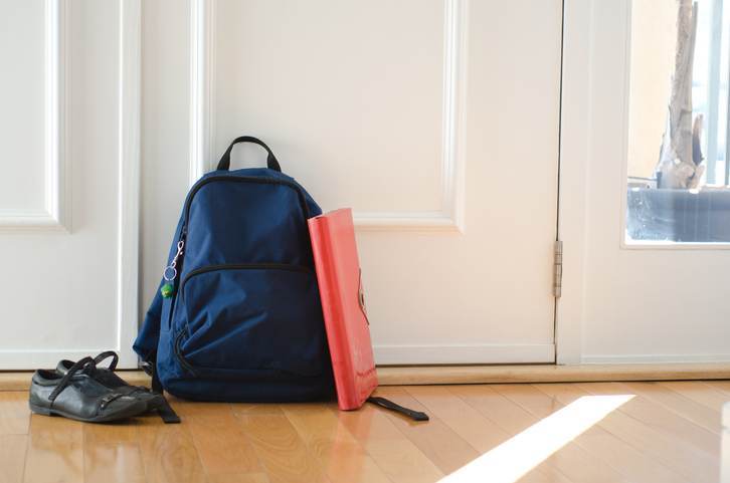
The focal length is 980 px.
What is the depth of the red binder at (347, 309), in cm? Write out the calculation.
Opposite edges: (329, 212), (360, 406)
Physical size across the view ≈ 36.8 cm
Apparent size = sqrt((360 - 329)^2 + (406 - 212)^2) = 196 px
Distance = focal length * physical size / apparent size = 980 * 36.8 / 196 = 184.0 cm
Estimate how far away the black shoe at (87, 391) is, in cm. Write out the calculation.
Opposite edges: (28, 402), (146, 402)
Physical size across the view ≈ 20.7 cm
Apparent size = 146 - 28 = 118 px
Distance = focal length * physical size / apparent size = 980 * 20.7 / 118 = 171.9 cm
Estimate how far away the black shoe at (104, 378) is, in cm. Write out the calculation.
Opposite edges: (59, 361), (161, 406)
Physical size across the view ≈ 20.1 cm
Apparent size = sqrt((161 - 59)^2 + (406 - 361)^2) = 111 px
Distance = focal length * physical size / apparent size = 980 * 20.1 / 111 = 177.5 cm
